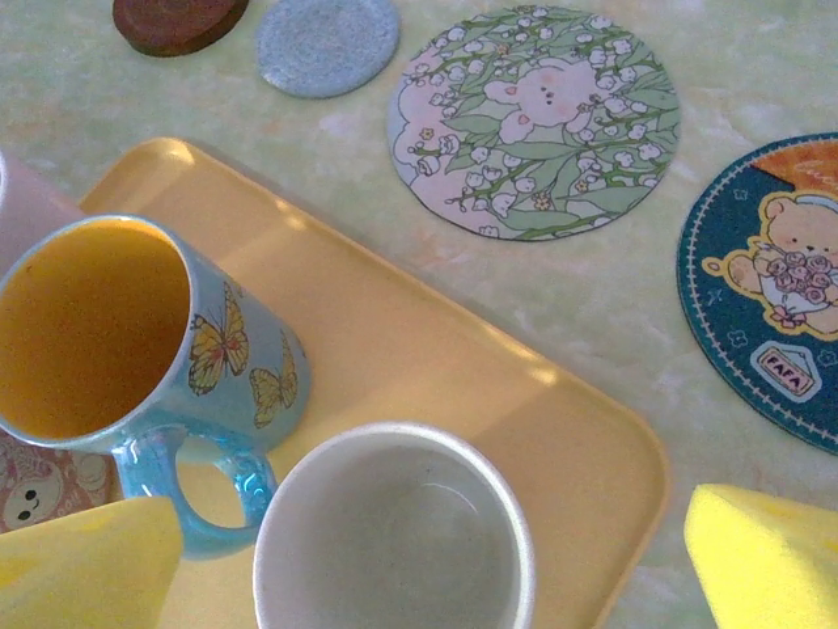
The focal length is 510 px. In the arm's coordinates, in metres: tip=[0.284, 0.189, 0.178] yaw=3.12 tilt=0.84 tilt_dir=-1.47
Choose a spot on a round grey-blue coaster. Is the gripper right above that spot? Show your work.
Round grey-blue coaster: at (321, 49)
Going straight down, the gripper lands at: (479, 522)
Error right in the image ≈ -0.092 m
Error up in the image ≈ 0.310 m
Image right, in the arm's axes = (cos(yaw), sin(yaw)) = (cos(3.12), sin(3.12)) = (-1.000, 0.022)
Image up, in the arm's axes = (-sin(yaw), cos(yaw)) = (-0.022, -1.000)
Move = error right * image right + error up * image up = -0.092 * (-1.000, 0.022) + 0.310 * (-0.022, -1.000) = (0.085, -0.312) m
Goal = tip + move = (0.284, 0.189) + (0.085, -0.312) = (0.369, -0.123) m
Length of the move = sqrt(0.085^2 + (-0.312)^2) = 0.323 m
Lined up (within 0.02 m)? 0.323 >= 0.02, so no
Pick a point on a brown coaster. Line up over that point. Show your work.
Brown coaster: at (159, 26)
Going straight down, the gripper lands at: (479, 522)
Error right in the image ≈ -0.219 m
Error up in the image ≈ 0.350 m
Image right, in the arm's axes = (cos(yaw), sin(yaw)) = (cos(3.12), sin(3.12)) = (-1.000, 0.022)
Image up, in the arm's axes = (-sin(yaw), cos(yaw)) = (-0.022, -1.000)
Move = error right * image right + error up * image up = -0.219 * (-1.000, 0.022) + 0.350 * (-0.022, -1.000) = (0.211, -0.355) m
Goal = tip + move = (0.284, 0.189) + (0.211, -0.355) = (0.495, -0.166) m
Length of the move = sqrt(0.211^2 + (-0.355)^2) = 0.413 m
Lined up before the move (within 0.02 m)? 0.413 >= 0.02, so no
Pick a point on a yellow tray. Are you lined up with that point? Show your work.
Yellow tray: at (397, 353)
Going straight down, the gripper lands at: (479, 522)
Error right in the image ≈ -0.039 m
Error up in the image ≈ 0.086 m
Image right, in the arm's axes = (cos(yaw), sin(yaw)) = (cos(3.12), sin(3.12)) = (-1.000, 0.022)
Image up, in the arm's axes = (-sin(yaw), cos(yaw)) = (-0.022, -1.000)
Move = error right * image right + error up * image up = -0.039 * (-1.000, 0.022) + 0.086 * (-0.022, -1.000) = (0.037, -0.087) m
Goal = tip + move = (0.284, 0.189) + (0.037, -0.087) = (0.321, 0.102) m
Length of the move = sqrt(0.037^2 + (-0.087)^2) = 0.095 m
Lined up (within 0.02 m)? 0.095 >= 0.02, so no
